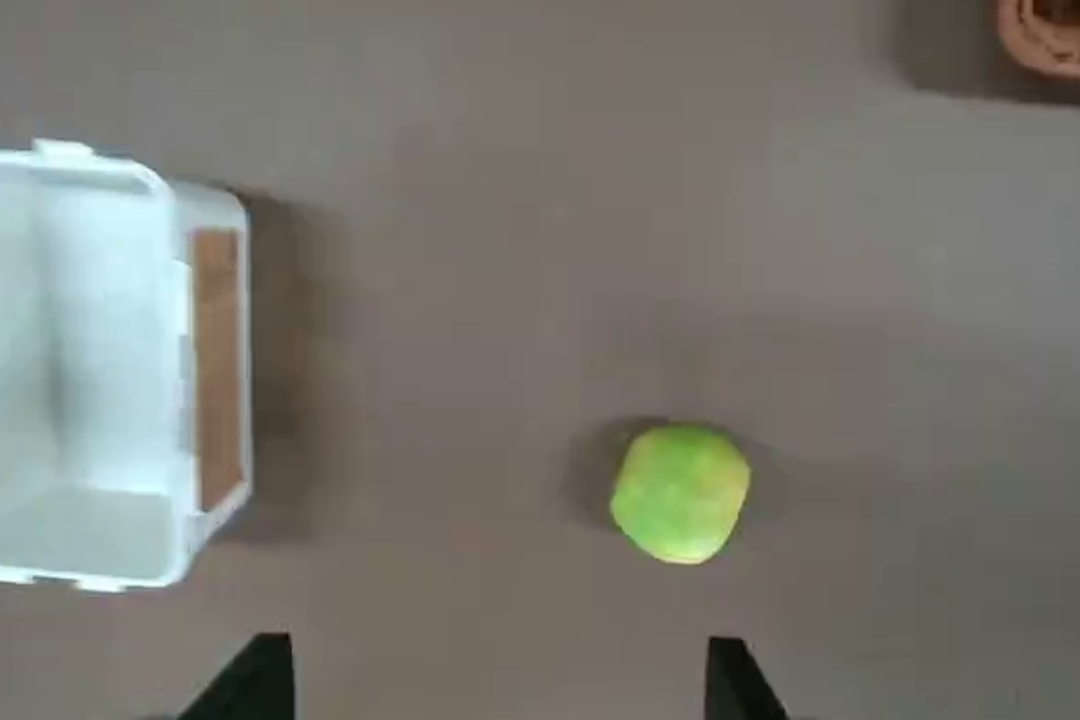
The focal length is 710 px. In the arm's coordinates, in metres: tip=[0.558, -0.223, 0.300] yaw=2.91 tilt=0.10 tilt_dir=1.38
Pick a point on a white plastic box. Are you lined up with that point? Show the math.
White plastic box: pixel (86, 361)
Where the gripper would land: (534, 392)
Offset right in the image ≈ -0.290 m
Offset up in the image ≈ 0.022 m
Image right, in the arm's axes = (cos(yaw), sin(yaw)) = (cos(2.91), sin(2.91)) = (-0.973, 0.230)
Image up, in the arm's axes = (-sin(yaw), cos(yaw)) = (-0.230, -0.973)
Move = offset right × image right + offset up × image up = -0.290 × (-0.973, 0.230) + 0.022 × (-0.230, -0.973) = (0.277, -0.088) m
Goal = tip + move = (0.558, -0.223) + (0.277, -0.088) = (0.835, -0.311) m
Length of the move = √(0.277² + (-0.088)²) = 0.291 m
Lined up (within 0.02 m)? 0.291 ≥ 0.02, so no
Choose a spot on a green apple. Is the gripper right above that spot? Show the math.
Green apple: pixel (682, 492)
Where the gripper would land: (534, 392)
Offset right in the image ≈ 0.083 m
Offset up in the image ≈ -0.044 m
Image right, in the arm's axes = (cos(yaw), sin(yaw)) = (cos(2.91), sin(2.91)) = (-0.973, 0.230)
Image up, in the arm's axes = (-sin(yaw), cos(yaw)) = (-0.230, -0.973)
Move = offset right × image right + offset up × image up = 0.083 × (-0.973, 0.230) + (-0.044) × (-0.230, -0.973) = (-0.071, 0.062) m
Goal = tip + move = (0.558, -0.223) + (-0.071, 0.062) = (0.487, -0.161) m
Length of the move = √((-0.071)² + 0.062²) = 0.094 m
Lined up (within 0.02 m)? 0.094 ≥ 0.02, so no
